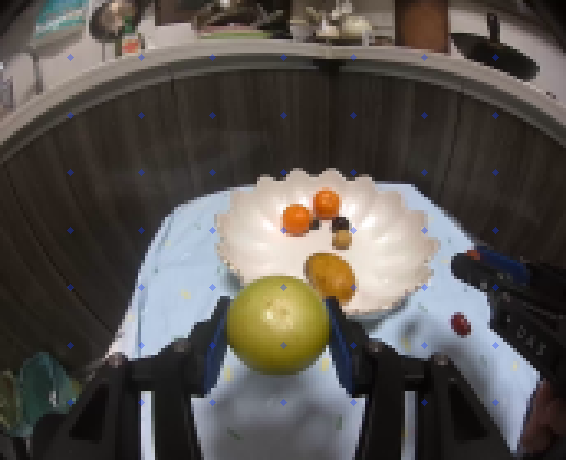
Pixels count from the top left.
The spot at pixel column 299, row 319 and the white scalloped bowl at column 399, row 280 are 22 centimeters apart.
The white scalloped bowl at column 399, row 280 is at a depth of 25 centimeters.
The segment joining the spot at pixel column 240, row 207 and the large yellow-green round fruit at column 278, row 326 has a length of 27 centimeters.
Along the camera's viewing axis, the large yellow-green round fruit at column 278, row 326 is 8 centimeters out.
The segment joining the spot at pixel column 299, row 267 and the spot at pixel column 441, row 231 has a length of 28 centimeters.
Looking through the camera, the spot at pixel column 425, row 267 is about 22 centimeters away.
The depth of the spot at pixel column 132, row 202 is 41 centimeters.
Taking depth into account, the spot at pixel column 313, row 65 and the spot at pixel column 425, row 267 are 59 centimeters apart.
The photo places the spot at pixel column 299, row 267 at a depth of 30 centimeters.
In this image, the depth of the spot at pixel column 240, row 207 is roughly 33 centimeters.
